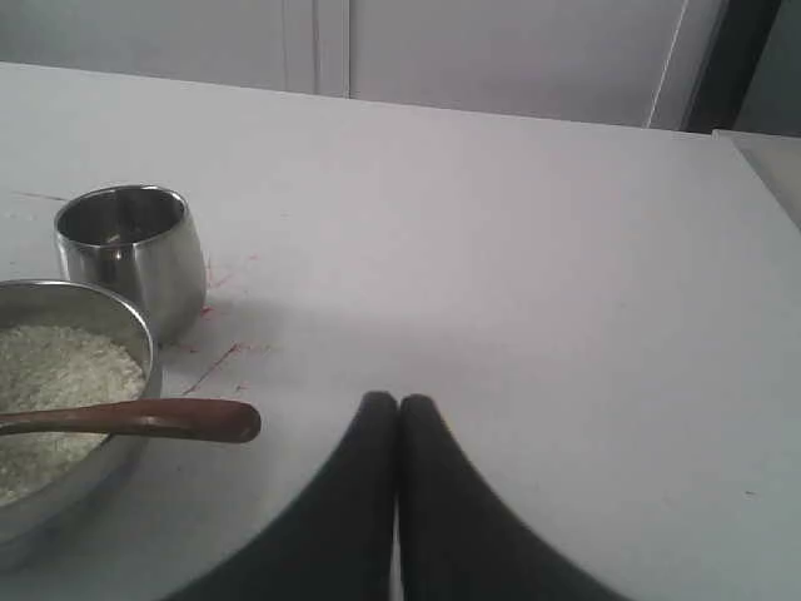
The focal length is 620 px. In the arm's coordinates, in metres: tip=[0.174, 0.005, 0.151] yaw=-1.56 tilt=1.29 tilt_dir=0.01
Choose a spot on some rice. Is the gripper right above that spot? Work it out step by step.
Rice: pixel (56, 377)
Going straight down, the gripper lands: below the picture
Gap right in the picture ≈ -0.159 m
Gap up in the picture ≈ 0.131 m
Picture right, in the arm's axes = (cos(yaw), sin(yaw)) = (cos(-1.56), sin(-1.56)) = (0.011, -1.000)
Picture up, in the arm's axes = (-sin(yaw), cos(yaw)) = (1.000, 0.011)
Move = gap right * picture right + gap up * picture up = -0.159 * (0.011, -1.000) + 0.131 * (1.000, 0.011) = (0.129, 0.160) m
New position = tip + move = (0.174, 0.005) + (0.129, 0.160) = (0.303, 0.165) m
Distance to move = sqrt(0.129^2 + 0.160^2) = 0.206 m
Lined up (within 0.02 m)? 0.206 >= 0.02, so no
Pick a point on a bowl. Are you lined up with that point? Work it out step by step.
Bowl: pixel (119, 319)
Going straight down, the gripper lands: below the picture
Gap right in the picture ≈ -0.132 m
Gap up in the picture ≈ 0.151 m
Picture right, in the arm's axes = (cos(yaw), sin(yaw)) = (cos(-1.56), sin(-1.56)) = (0.011, -1.000)
Picture up, in the arm's axes = (-sin(yaw), cos(yaw)) = (1.000, 0.011)
Move = gap right * picture right + gap up * picture up = -0.132 * (0.011, -1.000) + 0.151 * (1.000, 0.011) = (0.150, 0.134) m
New position = tip + move = (0.174, 0.005) + (0.150, 0.134) = (0.324, 0.139) m
Distance to move = sqrt(0.150^2 + 0.134^2) = 0.201 m
Lined up (within 0.02 m)? 0.201 >= 0.02, so no
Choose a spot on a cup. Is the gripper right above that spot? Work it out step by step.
Cup: pixel (132, 251)
Going straight down, the gripper lands: below the picture
Gap right in the picture ≈ -0.140 m
Gap up in the picture ≈ 0.198 m
Picture right, in the arm's axes = (cos(yaw), sin(yaw)) = (cos(-1.56), sin(-1.56)) = (0.011, -1.000)
Picture up, in the arm's axes = (-sin(yaw), cos(yaw)) = (1.000, 0.011)
Move = gap right * picture right + gap up * picture up = -0.140 * (0.011, -1.000) + 0.198 * (1.000, 0.011) = (0.196, 0.142) m
New position = tip + move = (0.174, 0.005) + (0.196, 0.142) = (0.370, 0.147) m
Distance to move = sqrt(0.196^2 + 0.142^2) = 0.242 m
Lined up (within 0.02 m)? 0.242 >= 0.02, so no
